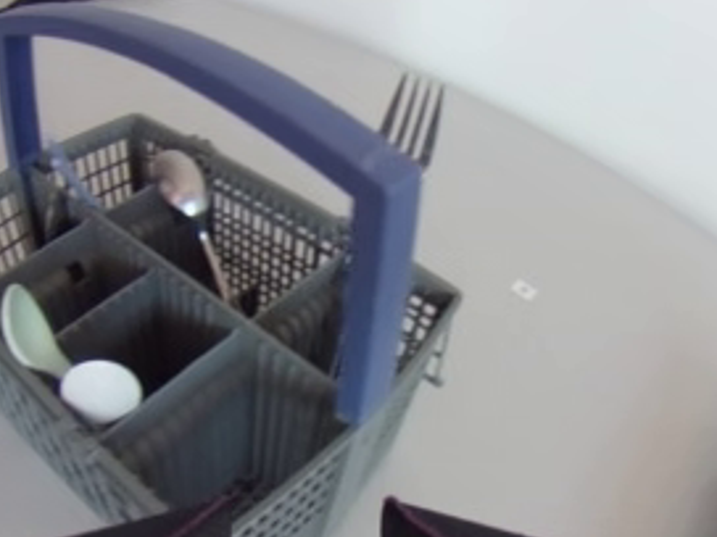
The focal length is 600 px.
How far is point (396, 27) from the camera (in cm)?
66.7
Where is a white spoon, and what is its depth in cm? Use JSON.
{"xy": [101, 388], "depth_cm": 18.9}
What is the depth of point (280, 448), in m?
0.251
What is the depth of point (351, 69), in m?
0.654
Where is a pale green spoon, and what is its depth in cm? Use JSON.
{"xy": [30, 330], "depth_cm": 20.1}
